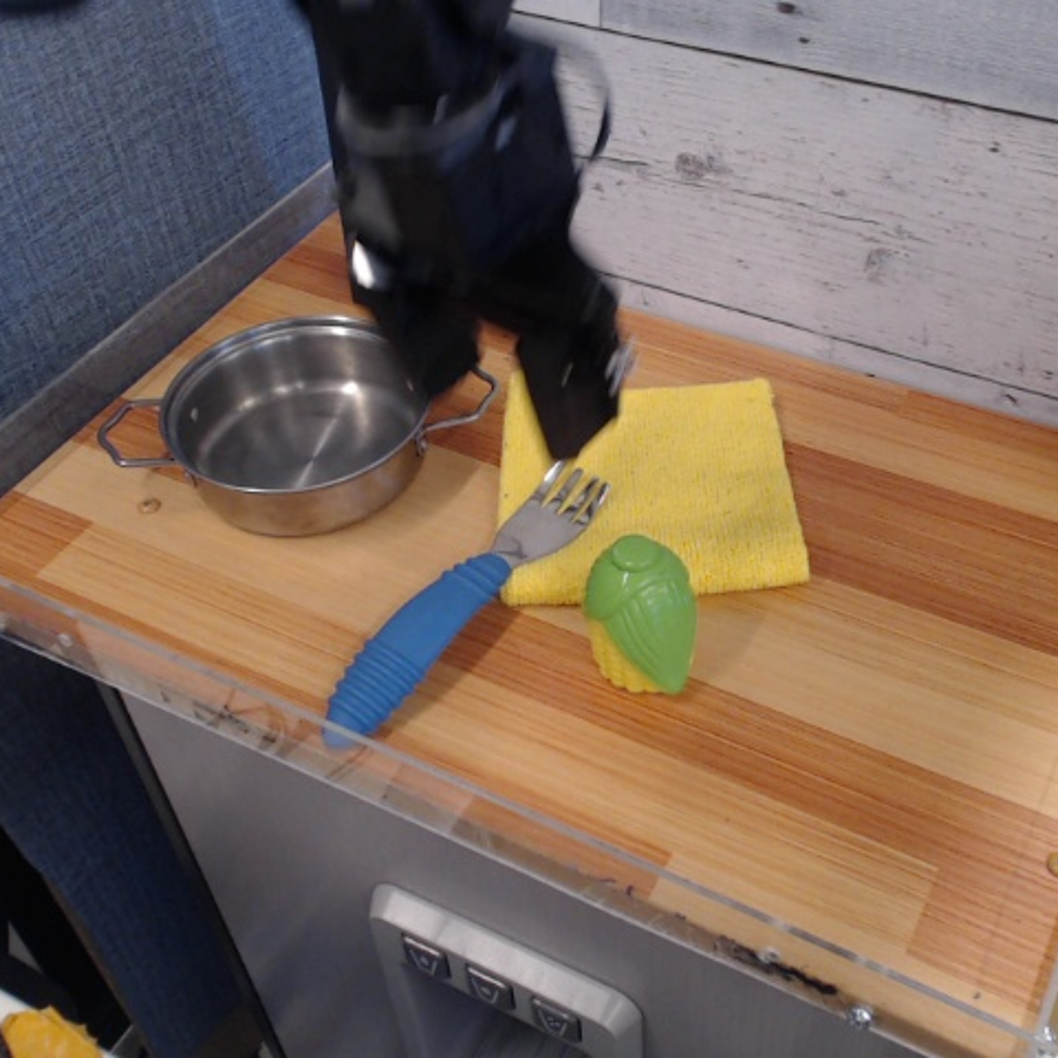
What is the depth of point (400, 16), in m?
0.299
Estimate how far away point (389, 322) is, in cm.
39.1
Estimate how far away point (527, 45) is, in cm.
33.8
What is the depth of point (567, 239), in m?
0.354
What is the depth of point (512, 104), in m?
0.335
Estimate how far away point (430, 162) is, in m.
0.324
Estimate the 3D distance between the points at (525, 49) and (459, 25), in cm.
2.8
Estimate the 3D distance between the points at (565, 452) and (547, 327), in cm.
4.1
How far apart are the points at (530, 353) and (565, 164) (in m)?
0.054
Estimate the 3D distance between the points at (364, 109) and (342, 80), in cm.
0.8
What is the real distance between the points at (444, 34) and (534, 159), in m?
0.049
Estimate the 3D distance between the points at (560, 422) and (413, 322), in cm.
6.5
